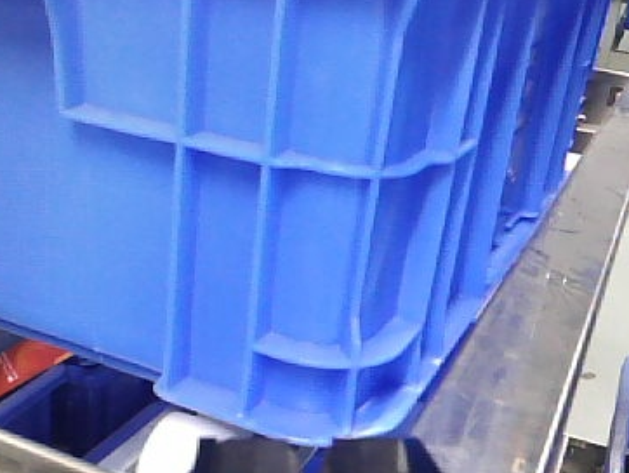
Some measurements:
Input: the steel divider at (572, 296) vs the large blue crate at (275, 105), which is further away
Output: steel divider
Input: What distance separates the surface at (235, 253) from the large blue crate at (275, 105)? Measure in mm. Digits only.
Output: 50
Input: Tell me the distance from the camera to the surface at (553, 263). Measure in mm. Digits only.
Output: 384
